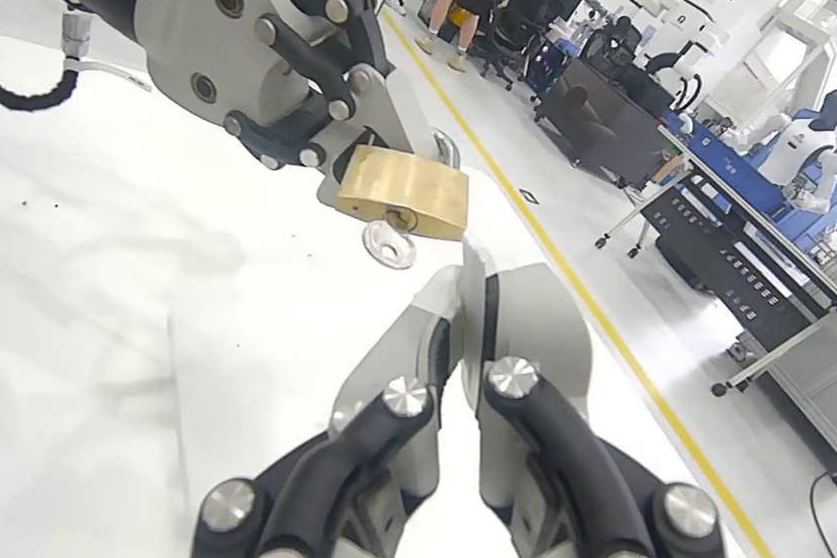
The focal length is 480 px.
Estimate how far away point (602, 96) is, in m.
4.30
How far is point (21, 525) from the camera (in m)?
0.18
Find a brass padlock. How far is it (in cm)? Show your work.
Pixel: (406, 196)
Edge pixels: (397, 227), (416, 155)
Apparent span = √((416 − 397)² + (227 − 155)²) = 74 px
Physical span ≈ 2.9 cm
Distance from the camera = focal length × physical span / apparent span = 480 × 2.9 / 74 = 18.8 cm
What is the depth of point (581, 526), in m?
0.07
